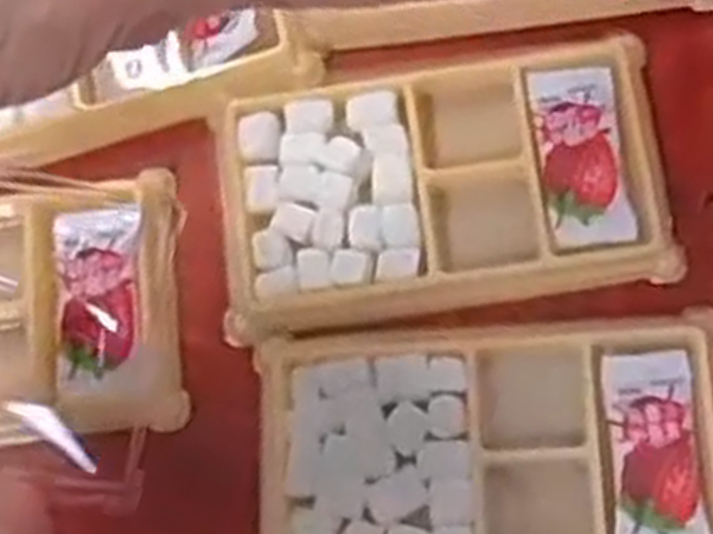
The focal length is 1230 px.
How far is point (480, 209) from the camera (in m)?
0.374
